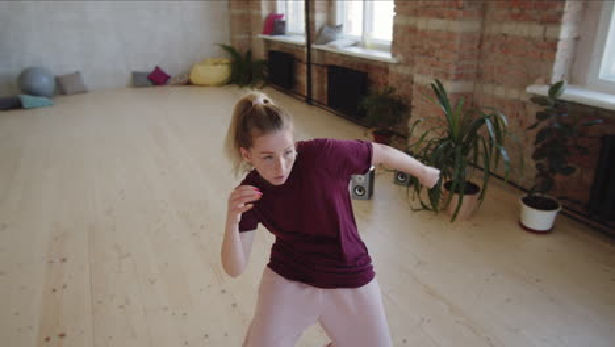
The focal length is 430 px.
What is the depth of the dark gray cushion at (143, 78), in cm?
766.8
